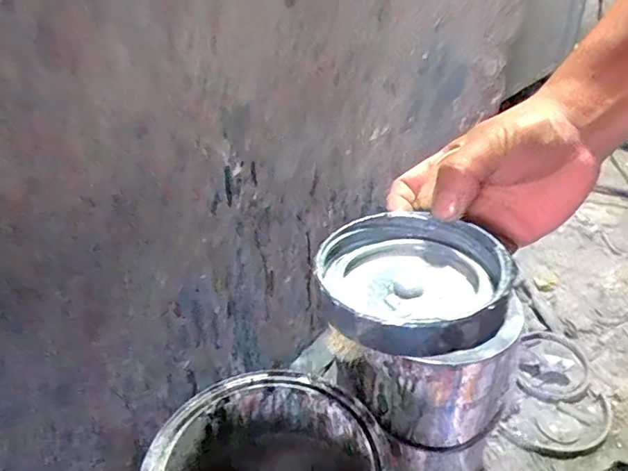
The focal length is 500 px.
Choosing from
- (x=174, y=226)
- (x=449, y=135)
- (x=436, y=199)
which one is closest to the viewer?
(x=436, y=199)

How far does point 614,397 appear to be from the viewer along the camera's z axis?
62.3cm

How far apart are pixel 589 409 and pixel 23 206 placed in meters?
0.625

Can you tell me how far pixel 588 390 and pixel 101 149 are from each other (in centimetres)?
60.8

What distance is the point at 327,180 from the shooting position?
58.4cm

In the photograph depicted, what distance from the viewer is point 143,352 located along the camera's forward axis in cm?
43.4

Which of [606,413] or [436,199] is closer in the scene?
[436,199]

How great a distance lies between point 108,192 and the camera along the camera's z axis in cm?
34.8

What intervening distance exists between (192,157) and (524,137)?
9.46 inches

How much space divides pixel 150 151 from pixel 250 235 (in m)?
0.161

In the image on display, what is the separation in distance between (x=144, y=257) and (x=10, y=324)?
0.105 metres

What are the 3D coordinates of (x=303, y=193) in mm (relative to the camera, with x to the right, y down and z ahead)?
(-11, -46, 546)

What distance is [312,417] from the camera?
422 mm

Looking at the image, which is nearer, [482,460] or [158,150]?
[158,150]

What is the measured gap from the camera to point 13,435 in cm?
34.8

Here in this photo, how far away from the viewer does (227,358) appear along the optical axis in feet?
1.744

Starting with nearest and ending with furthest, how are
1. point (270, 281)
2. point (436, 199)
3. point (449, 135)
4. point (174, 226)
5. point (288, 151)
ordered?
point (436, 199) → point (174, 226) → point (288, 151) → point (270, 281) → point (449, 135)

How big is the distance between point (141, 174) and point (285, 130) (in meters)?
0.167

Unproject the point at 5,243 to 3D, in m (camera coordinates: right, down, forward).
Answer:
(-0.185, 0.005, 0.301)

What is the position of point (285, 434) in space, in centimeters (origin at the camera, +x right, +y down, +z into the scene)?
(-2.4, 17.2, 43.3)

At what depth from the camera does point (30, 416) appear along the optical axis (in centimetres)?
35.5

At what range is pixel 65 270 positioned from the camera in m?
0.343

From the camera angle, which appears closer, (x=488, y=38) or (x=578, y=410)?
(x=578, y=410)
